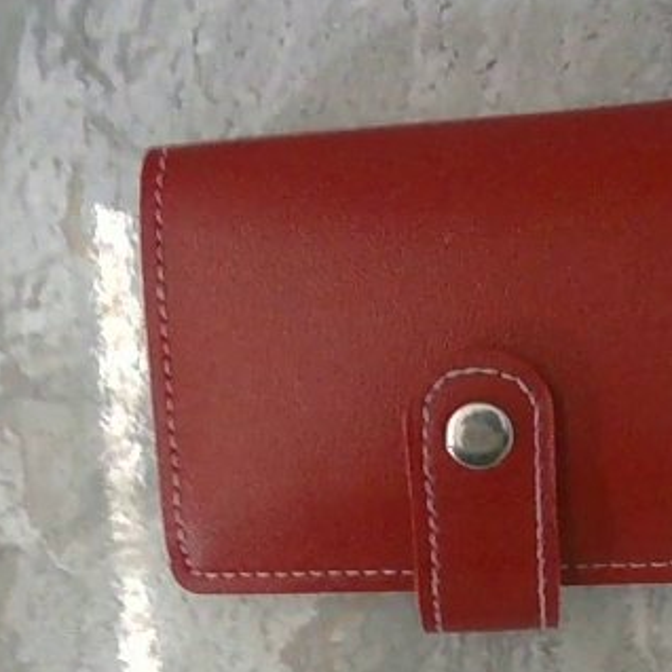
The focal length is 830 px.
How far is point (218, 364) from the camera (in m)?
0.13
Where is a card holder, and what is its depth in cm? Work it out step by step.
Position in the image: (495, 362)
Edges: (481, 122), (525, 627)
Apparent size = √((525 - 481)² + (627 - 122)²) = 507 px
Real size ≈ 7.8 cm
Distance = focal length × real size / apparent size = 830 × 7.8 / 507 = 12.8 cm
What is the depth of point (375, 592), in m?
0.13
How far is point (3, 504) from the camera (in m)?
0.15
